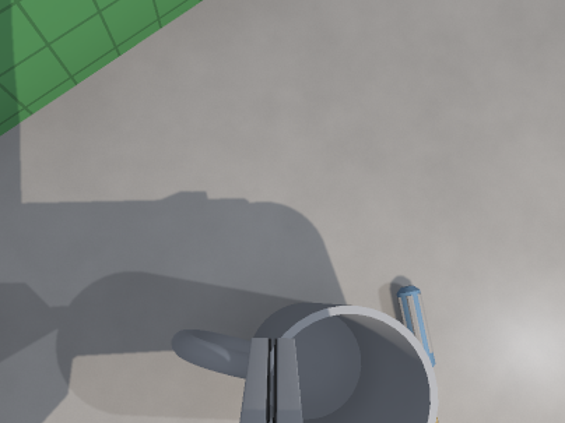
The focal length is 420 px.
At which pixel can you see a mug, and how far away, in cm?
[341,390], 22.1 cm

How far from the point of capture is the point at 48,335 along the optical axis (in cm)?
21.3

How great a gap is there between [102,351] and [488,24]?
1.008ft

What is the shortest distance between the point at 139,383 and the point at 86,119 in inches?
5.81

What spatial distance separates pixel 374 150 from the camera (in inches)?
10.11

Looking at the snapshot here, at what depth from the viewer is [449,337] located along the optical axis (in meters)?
0.239

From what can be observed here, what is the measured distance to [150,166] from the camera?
0.238 meters

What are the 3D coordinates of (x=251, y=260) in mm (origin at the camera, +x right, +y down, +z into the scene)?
(-18, 28, 234)

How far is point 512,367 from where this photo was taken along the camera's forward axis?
24.0 cm

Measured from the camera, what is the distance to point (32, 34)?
19.6 cm

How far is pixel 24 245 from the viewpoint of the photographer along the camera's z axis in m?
0.221

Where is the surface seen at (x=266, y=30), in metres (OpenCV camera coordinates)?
(-0.010, -0.107, 0.264)

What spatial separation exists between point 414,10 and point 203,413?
274 millimetres

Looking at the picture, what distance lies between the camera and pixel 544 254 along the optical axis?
0.842 feet

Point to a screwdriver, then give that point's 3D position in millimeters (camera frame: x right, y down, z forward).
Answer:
[416, 321], at (73, 61, 224)
